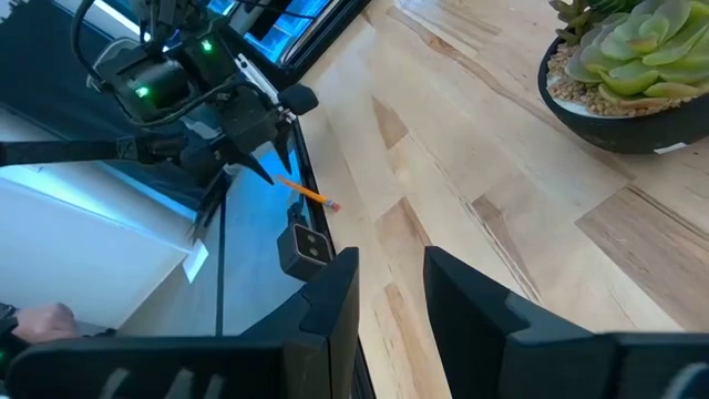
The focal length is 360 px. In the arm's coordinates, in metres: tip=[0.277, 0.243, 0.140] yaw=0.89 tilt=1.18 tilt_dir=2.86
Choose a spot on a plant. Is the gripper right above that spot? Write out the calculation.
Plant: pixel (640, 55)
Where the gripper would land: (570, 356)
Gap right in the picture ≈ 0.092 m
Gap up in the picture ≈ 0.104 m
Picture right, in the arm's axes = (cos(yaw), sin(yaw)) = (cos(0.89), sin(0.89)) = (0.629, 0.777)
Picture up, in the arm's axes = (-sin(yaw), cos(yaw)) = (-0.777, 0.629)
Move = gap right * picture right + gap up * picture up = 0.092 * (0.629, 0.777) + 0.104 * (-0.777, 0.629) = (-0.023, 0.137) m
Goal = tip + move = (0.277, 0.243) + (-0.023, 0.137) = (0.254, 0.380) m
Distance to move = sqrt((-0.023)^2 + 0.137^2) = 0.139 m
Lined up (within 0.02 m)? 0.139 >= 0.02, so no
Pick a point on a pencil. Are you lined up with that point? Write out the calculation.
Pencil: pixel (308, 193)
Where the gripper would land: (570, 356)
Gap right in the picture ≈ -0.226 m
Gap up in the picture ≈ 0.226 m
Picture right, in the arm's axes = (cos(yaw), sin(yaw)) = (cos(0.89), sin(0.89)) = (0.629, 0.777)
Picture up, in the arm's axes = (-sin(yaw), cos(yaw)) = (-0.777, 0.629)
Move = gap right * picture right + gap up * picture up = -0.226 * (0.629, 0.777) + 0.226 * (-0.777, 0.629) = (-0.318, -0.033) m
Goal = tip + move = (0.277, 0.243) + (-0.318, -0.033) = (-0.041, 0.210) m
Distance to move = sqrt((-0.318)^2 + (-0.033)^2) = 0.320 m
Lined up (within 0.02 m)? 0.320 >= 0.02, so no
